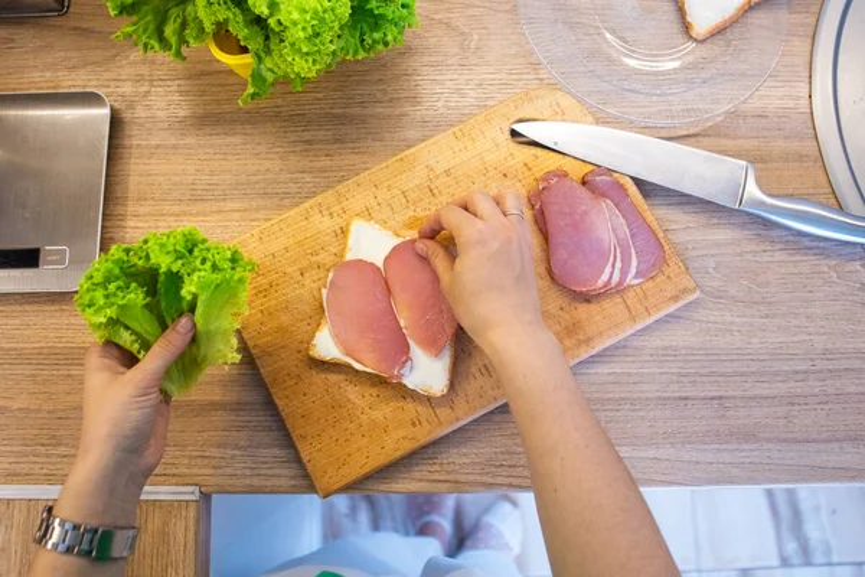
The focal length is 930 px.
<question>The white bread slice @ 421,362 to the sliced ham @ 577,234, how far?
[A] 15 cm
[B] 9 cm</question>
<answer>[A] 15 cm</answer>
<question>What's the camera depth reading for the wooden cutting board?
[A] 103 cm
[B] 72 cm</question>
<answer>[B] 72 cm</answer>
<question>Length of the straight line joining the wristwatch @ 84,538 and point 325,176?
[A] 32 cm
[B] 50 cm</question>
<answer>[A] 32 cm</answer>
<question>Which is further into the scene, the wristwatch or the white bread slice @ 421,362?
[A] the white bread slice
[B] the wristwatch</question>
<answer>[A] the white bread slice</answer>
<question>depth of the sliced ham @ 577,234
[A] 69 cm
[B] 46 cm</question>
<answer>[A] 69 cm</answer>
